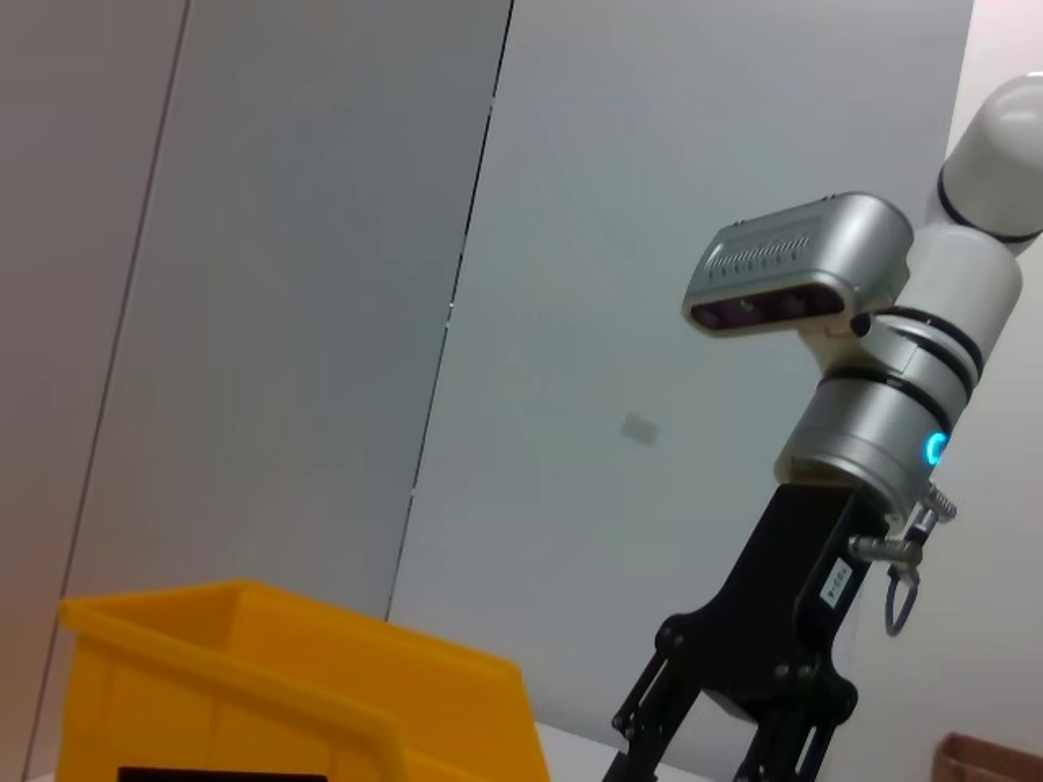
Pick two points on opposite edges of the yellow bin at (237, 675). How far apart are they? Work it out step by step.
Real span ~ 22.1 cm
Opposite edges: (70, 681), (522, 681)
Apparent span = 522 - 70 = 452 px
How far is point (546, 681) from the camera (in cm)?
90.8
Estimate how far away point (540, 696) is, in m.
0.909
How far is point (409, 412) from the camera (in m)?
0.909
